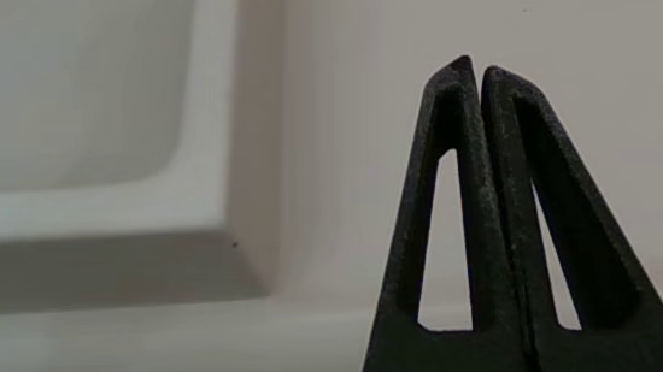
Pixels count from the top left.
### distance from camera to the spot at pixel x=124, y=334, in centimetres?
Somewhere near 25.1 centimetres.

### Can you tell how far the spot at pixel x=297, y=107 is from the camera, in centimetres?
28.5 centimetres from the camera.

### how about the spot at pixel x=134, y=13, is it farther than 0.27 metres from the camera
Yes

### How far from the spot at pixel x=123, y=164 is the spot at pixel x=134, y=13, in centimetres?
About 7.4 centimetres.

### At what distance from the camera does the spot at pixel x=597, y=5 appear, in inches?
11.2 inches.

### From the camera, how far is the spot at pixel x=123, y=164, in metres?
Looks like 0.310 metres.

